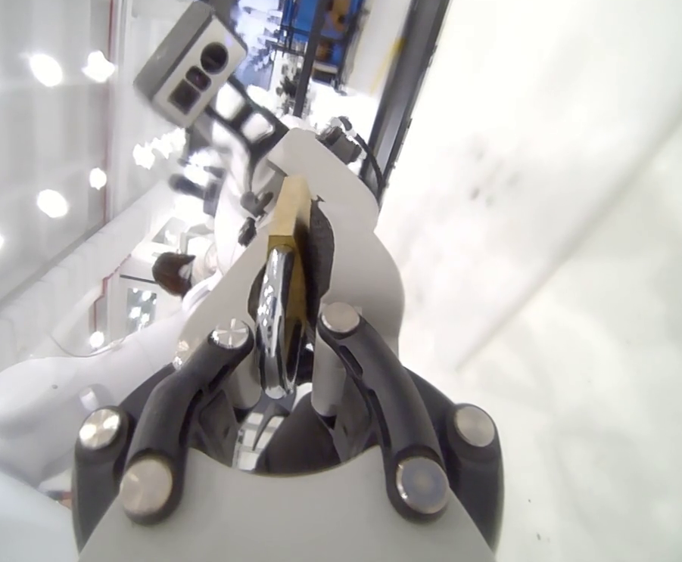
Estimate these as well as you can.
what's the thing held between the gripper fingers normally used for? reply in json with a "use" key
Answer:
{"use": "locking things shut, like a locker or gate"}
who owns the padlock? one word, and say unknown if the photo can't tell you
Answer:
unknown
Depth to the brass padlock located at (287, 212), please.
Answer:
about 11.5 cm
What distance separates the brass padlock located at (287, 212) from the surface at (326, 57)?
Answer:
about 438.4 cm
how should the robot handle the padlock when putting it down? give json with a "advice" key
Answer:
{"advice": "keep a firm grip on it, lower it gently onto the surface, and only open the fingers once it's resting there"}
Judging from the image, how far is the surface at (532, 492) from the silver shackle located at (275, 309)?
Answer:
about 21.6 cm
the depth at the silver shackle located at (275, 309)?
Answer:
about 9.2 cm
